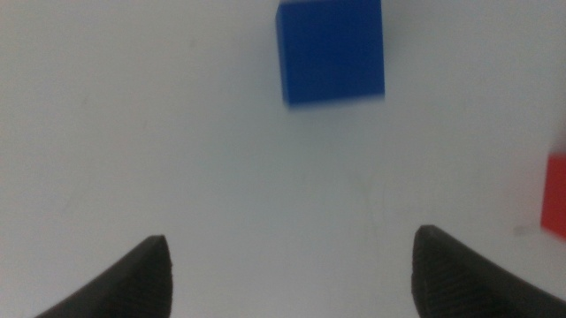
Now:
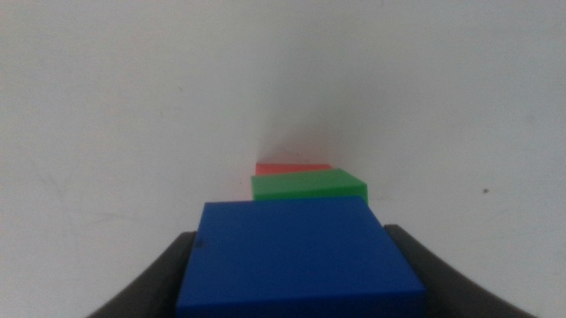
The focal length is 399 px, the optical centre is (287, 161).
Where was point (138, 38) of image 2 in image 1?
[447, 27]
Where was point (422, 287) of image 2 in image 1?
on the gripper
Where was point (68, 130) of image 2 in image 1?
[376, 120]
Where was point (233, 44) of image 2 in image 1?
[537, 31]
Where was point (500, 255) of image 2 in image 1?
out of view
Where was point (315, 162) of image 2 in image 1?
out of view
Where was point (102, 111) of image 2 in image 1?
[408, 101]
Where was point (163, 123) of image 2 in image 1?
[464, 111]
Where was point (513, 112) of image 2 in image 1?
out of view
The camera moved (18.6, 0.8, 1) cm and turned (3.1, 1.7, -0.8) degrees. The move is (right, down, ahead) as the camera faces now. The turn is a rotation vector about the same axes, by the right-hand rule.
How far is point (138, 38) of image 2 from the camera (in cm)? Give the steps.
In image 1: (447, 27)
Lens distortion: small
Corrected for the turn = (447, 27) rotated by (-3.1, -1.7, 0.8) degrees = (433, 54)
Parallax in x = 433 - 138 = 295 px
Pixels from centre = 433 - 287 = 146 px
Depth = (focal length × move right - pixels from centre × move ahead) / parallax = (399 × 18.6 - 146 × 1) / 295 = (7421.4 - 146) / 295 = 7275.4 / 295 = 24.7 cm
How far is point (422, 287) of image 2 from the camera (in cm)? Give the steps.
In image 1: it moves with the camera, so can't triangulate
Depth ≈ 8.7 cm
